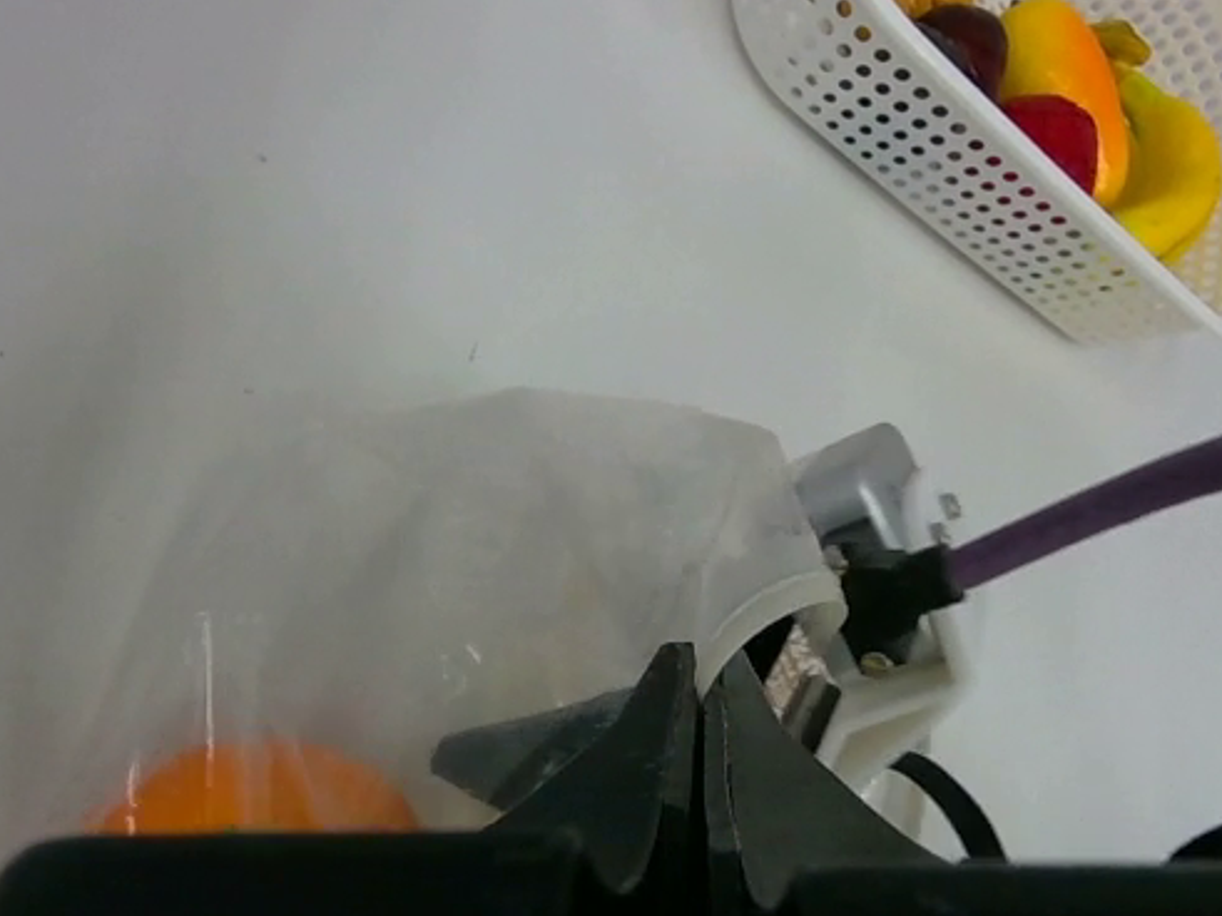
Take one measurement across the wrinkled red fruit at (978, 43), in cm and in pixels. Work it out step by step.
True span ≈ 4.0 cm
Edges: (943, 8), (1005, 70)
Apparent span = sqrt((1005 - 943)^2 + (70 - 8)^2) = 88 px
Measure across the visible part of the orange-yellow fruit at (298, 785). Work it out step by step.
True span ≈ 6.8 cm
Edges: (135, 787), (391, 784)
Apparent span = sqrt((391 - 135)^2 + (787 - 784)^2) = 256 px
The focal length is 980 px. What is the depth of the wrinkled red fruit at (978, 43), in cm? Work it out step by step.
Depth = focal length * true span / apparent span = 980 * 4.0 / 88 = 44.5 cm
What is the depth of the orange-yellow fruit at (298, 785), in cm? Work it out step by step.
Depth = focal length * true span / apparent span = 980 * 6.8 / 256 = 26.0 cm
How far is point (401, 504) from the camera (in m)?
0.307
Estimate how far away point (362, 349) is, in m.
0.306
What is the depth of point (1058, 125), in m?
0.452
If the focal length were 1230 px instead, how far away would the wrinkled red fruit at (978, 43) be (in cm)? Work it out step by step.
Depth = focal length * true span / apparent span = 1230 * 4.0 / 88 = 55.9 cm
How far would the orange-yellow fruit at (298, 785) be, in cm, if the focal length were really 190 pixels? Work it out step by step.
Depth = focal length * true span / apparent span = 190 * 6.8 / 256 = 5.0 cm
